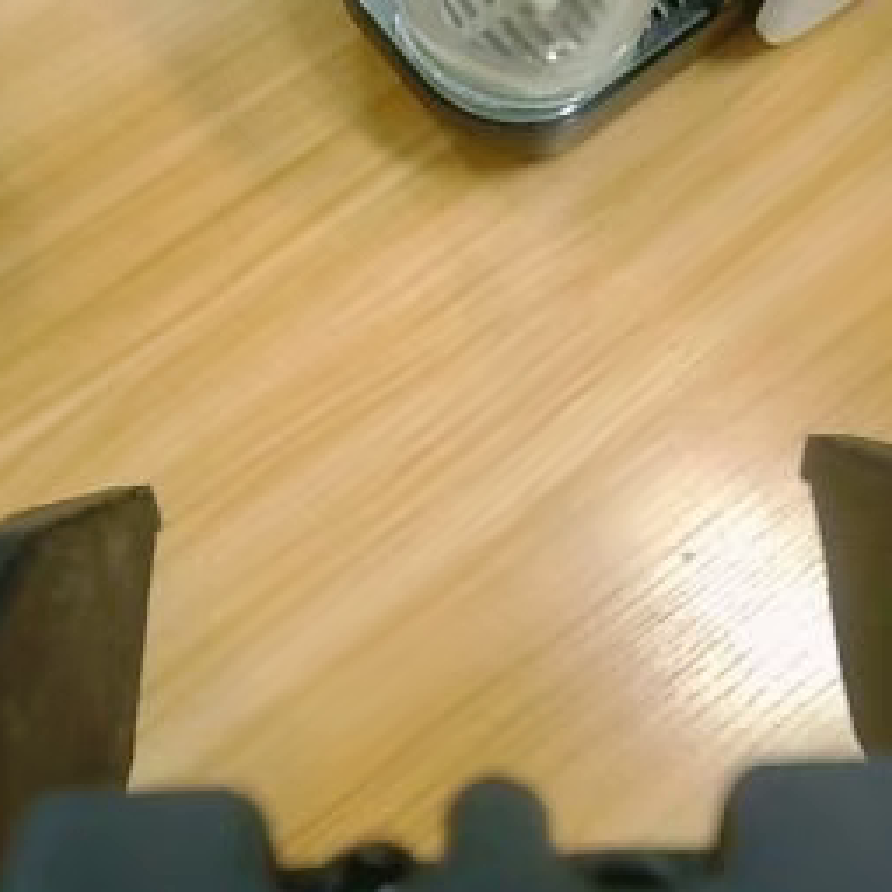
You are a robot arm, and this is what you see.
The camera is 260 millimetres above the table.
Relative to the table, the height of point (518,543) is 0 millimetres.
